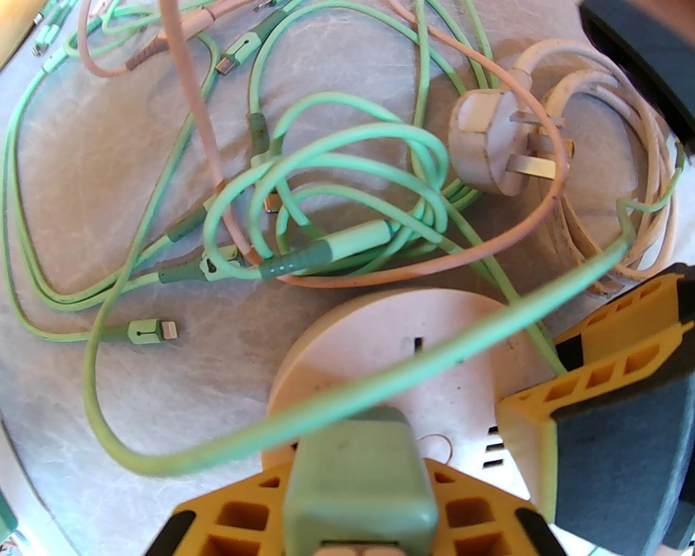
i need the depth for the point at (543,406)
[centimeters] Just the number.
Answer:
7.3
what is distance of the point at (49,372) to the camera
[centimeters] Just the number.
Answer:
12.6
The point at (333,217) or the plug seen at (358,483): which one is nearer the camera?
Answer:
plug seen at (358,483)
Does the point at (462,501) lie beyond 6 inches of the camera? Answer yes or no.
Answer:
no
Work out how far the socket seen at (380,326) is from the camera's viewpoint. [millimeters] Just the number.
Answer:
97
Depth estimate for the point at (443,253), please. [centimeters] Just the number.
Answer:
12.2
